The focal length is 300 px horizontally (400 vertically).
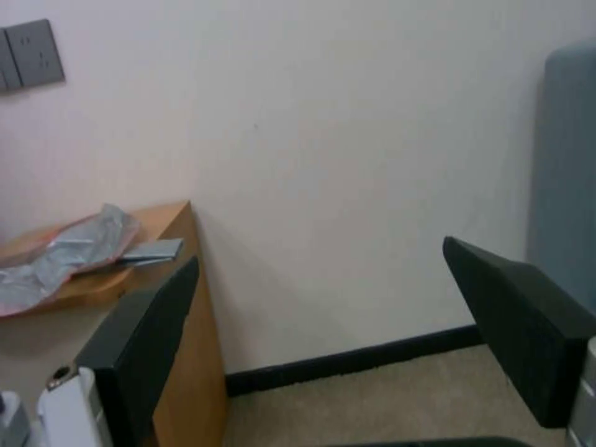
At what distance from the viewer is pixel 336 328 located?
0.827 meters

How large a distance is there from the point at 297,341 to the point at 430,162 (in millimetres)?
489

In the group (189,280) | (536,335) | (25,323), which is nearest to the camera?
(536,335)

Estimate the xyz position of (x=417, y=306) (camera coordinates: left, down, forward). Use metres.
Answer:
(-0.326, 0.172, 0.823)

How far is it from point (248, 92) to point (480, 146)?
559 millimetres

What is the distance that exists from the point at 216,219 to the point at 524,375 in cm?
70.4

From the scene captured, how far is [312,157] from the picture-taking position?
0.709 metres

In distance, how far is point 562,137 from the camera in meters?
0.639

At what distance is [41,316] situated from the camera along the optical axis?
1.344ft

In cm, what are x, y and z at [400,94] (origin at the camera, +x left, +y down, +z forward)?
(-23.1, -22.0, 68.3)

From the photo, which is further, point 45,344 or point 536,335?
point 45,344

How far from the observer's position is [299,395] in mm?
812

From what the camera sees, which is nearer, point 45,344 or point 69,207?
point 45,344

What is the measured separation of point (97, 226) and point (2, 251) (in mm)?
325

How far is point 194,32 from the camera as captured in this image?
63.4 cm

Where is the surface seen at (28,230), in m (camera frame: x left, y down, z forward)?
(0.651, 0.014, 0.717)

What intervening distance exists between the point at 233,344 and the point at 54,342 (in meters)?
0.452

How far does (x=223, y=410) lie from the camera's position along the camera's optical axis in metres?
0.778

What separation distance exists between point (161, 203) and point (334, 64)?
0.470 meters

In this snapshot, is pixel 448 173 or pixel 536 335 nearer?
pixel 536 335

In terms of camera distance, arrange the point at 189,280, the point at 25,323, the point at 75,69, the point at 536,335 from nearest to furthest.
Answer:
the point at 536,335, the point at 189,280, the point at 25,323, the point at 75,69

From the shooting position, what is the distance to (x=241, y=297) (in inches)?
31.08

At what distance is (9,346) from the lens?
0.419 m
